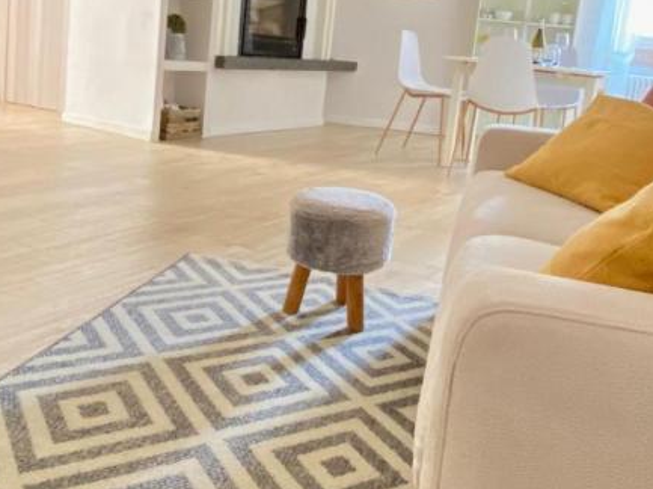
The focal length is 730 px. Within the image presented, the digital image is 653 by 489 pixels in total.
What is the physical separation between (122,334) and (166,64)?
9.91 ft

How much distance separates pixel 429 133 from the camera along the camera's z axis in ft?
20.7

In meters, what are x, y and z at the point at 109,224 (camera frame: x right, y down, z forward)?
(-0.81, -0.09, 2.73)

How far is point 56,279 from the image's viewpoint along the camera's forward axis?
2.15 m

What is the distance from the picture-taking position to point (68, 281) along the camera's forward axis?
2144 millimetres

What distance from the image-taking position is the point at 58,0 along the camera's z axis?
5.10m

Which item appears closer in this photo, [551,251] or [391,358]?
[551,251]

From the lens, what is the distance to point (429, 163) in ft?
15.6

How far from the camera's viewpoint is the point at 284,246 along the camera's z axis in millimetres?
2657

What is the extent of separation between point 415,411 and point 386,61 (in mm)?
5233

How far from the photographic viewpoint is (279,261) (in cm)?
249

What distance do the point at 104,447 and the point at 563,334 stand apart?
3.34 ft

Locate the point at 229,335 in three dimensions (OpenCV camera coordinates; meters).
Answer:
(-0.25, 0.22, 1.90)

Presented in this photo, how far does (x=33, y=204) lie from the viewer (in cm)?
287

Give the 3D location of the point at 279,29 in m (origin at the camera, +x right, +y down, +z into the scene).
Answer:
(-0.37, -1.71, 5.53)

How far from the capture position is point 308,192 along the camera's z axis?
198 centimetres

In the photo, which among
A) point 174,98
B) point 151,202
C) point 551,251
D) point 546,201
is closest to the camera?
point 551,251

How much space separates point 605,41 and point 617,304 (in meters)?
5.86

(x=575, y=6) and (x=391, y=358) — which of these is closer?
(x=391, y=358)

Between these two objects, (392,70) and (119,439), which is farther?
(392,70)

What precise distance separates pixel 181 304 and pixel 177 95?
10.3 ft

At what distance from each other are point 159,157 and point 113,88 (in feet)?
2.93

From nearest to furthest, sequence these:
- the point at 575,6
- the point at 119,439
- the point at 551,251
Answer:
the point at 551,251 → the point at 119,439 → the point at 575,6
